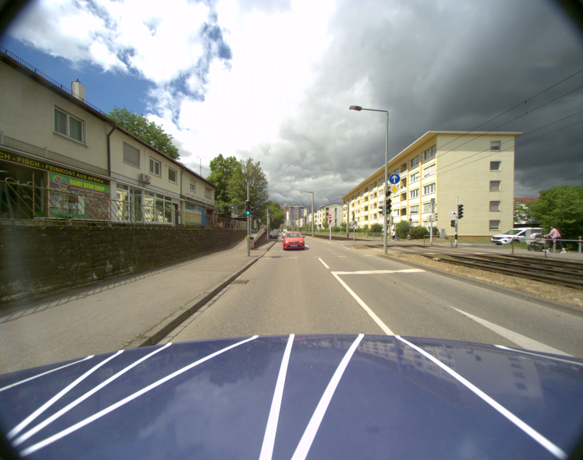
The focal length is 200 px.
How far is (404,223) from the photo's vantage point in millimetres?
29987

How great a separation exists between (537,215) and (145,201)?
28.6 meters

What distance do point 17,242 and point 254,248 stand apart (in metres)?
12.8

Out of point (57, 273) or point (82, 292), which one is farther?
point (82, 292)

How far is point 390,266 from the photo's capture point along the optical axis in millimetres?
8938

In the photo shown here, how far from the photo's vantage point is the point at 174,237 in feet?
31.9

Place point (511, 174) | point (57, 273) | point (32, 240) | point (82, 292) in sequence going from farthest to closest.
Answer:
point (511, 174) > point (82, 292) > point (57, 273) > point (32, 240)

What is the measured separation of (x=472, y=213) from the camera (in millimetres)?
27298

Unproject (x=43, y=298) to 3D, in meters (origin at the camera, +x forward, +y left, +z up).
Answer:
(4.33, 5.27, -1.39)

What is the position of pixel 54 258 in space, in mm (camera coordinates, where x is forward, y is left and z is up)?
(4670, 5442, -607)

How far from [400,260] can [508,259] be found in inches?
254

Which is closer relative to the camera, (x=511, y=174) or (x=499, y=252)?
(x=499, y=252)

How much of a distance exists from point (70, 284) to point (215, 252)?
31.1 ft

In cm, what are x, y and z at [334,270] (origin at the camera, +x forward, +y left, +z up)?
(855, -174, -159)

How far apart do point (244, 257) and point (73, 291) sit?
7.52 m

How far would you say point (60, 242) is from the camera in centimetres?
482

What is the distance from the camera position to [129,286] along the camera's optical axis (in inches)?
224

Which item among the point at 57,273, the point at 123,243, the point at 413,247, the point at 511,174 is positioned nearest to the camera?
the point at 57,273

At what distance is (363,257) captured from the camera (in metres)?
11.9

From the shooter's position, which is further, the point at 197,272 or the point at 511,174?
the point at 511,174

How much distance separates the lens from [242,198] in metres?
28.1

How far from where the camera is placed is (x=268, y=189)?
97.9 feet

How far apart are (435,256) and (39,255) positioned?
15172 millimetres
